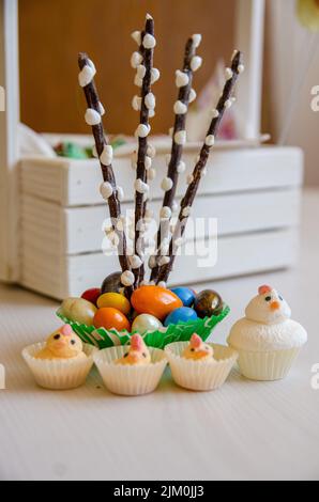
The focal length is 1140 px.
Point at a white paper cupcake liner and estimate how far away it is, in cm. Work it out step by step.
Location: (58, 369)
Edge pixels: (28, 365), (89, 371)
Span in the image = sqrt((89 - 28)**2 + (371 - 365)**2) = 61 px
Actual span ~ 3.6 cm
Depth = focal length * actual span / span in the image = 1140 * 3.6 / 61 = 67.3 cm
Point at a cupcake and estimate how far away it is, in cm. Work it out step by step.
Location: (267, 336)
Edge pixels: (263, 379), (270, 286)
Span in the image = sqrt((270 - 263)**2 + (379 - 286)**2) = 93 px
Actual span ~ 5.6 cm
Depth = focal length * actual span / span in the image = 1140 * 5.6 / 93 = 68.6 cm
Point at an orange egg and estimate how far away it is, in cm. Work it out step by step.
Location: (154, 301)
Edge pixels: (131, 298), (182, 304)
Span in the image = sqrt((182 - 131)**2 + (304 - 298)**2) = 51 px
Actual span ~ 3.3 cm
Depth = focal length * actual span / span in the image = 1140 * 3.3 / 51 = 73.8 cm
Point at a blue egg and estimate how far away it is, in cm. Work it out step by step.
Location: (180, 315)
Edge pixels: (164, 320), (195, 312)
Span in the image = sqrt((195 - 164)**2 + (320 - 312)**2) = 32 px
Actual span ~ 2.0 cm
Depth = focal length * actual span / span in the image = 1140 * 2.0 / 32 = 71.2 cm
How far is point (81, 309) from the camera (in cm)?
71.5
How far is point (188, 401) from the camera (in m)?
0.663
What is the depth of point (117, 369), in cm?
65.4
